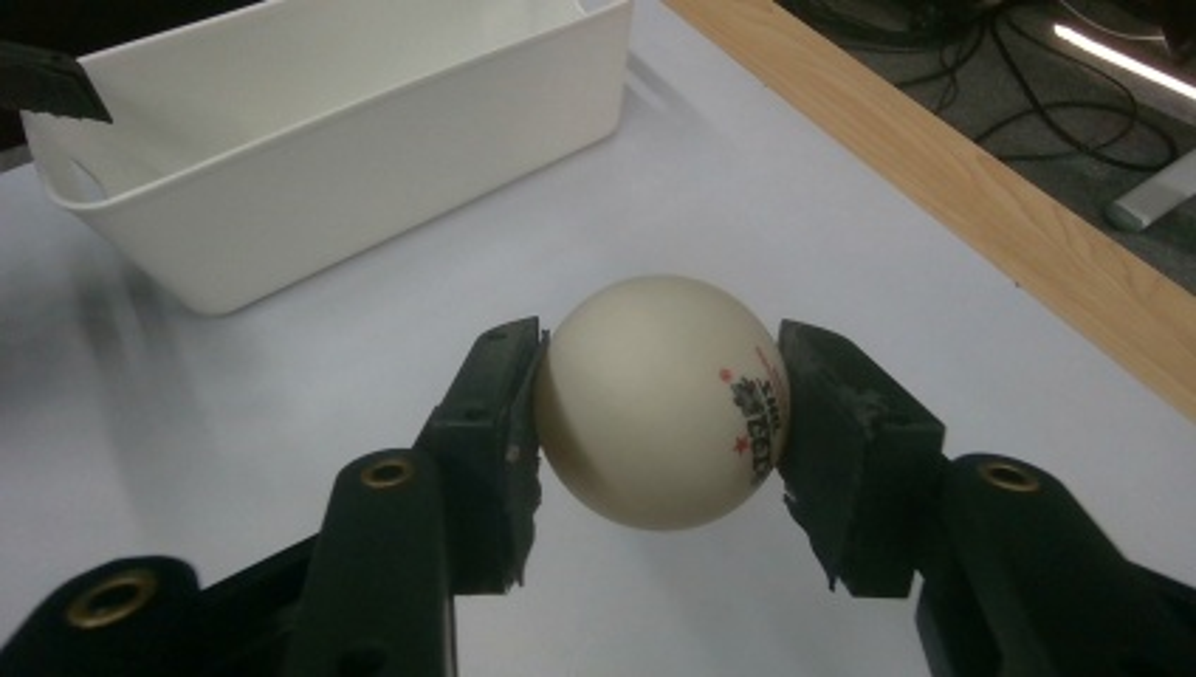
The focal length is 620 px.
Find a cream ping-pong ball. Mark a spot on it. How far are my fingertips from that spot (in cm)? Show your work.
Where the fingertips would meet: pixel (645, 373), depth ≈ 11.2 cm
Cream ping-pong ball: pixel (661, 461), depth ≈ 8.0 cm
Ahead = object depth − fingertip depth = 8.0 − 11.2 = -3.2 cm
Right of the fingertips ≈ 0.0 cm
Down from the fingertips ≈ 1.0 cm
Distance = √(ahead² + right² + down²) = √((-3.2)² + 0.0² + 1.0²) = 3.4 cm
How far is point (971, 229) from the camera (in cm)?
37.7
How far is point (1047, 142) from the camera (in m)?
1.301
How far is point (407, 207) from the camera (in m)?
0.326
